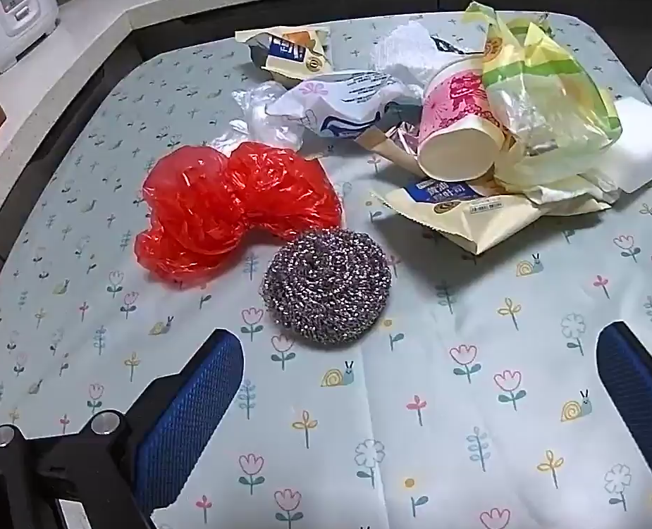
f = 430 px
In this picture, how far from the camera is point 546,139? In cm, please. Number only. 20.2
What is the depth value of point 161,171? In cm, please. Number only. 26.3
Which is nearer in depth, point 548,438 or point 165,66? point 548,438
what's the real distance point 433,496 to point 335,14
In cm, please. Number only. 60.3
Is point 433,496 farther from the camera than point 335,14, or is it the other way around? point 335,14
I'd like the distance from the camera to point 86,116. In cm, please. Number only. 52.3
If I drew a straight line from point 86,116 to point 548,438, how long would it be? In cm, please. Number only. 63.3
